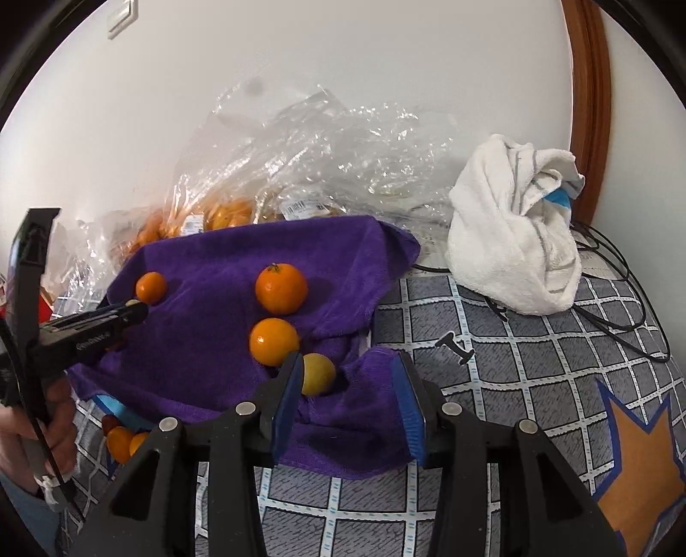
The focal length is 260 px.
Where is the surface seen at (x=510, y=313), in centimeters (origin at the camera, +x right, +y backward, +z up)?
(13.7, -19.3, -1.8)

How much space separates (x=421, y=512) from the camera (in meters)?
0.10

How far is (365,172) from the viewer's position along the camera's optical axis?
1.032 feet

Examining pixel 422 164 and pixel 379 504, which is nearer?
pixel 379 504

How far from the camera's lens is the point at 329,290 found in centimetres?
23.0

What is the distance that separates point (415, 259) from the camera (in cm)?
24.7

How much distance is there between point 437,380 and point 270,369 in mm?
113

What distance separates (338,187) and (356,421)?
0.880ft

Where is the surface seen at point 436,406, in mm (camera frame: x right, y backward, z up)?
(28, -74, -36)

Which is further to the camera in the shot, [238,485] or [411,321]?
[411,321]

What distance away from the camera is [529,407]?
5.09 inches

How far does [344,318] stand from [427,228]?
16.8 centimetres

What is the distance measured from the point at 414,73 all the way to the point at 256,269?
343 mm

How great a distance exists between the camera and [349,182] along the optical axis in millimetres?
314

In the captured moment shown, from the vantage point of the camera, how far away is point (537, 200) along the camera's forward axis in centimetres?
17.2

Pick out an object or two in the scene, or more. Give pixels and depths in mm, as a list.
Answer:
- grey checked cover (513,342): 169 mm
- crumpled white cloth (513,239): 159 mm
- yellow fruit (320,372): 147 mm

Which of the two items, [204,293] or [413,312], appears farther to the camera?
[204,293]

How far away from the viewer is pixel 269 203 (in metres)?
0.31
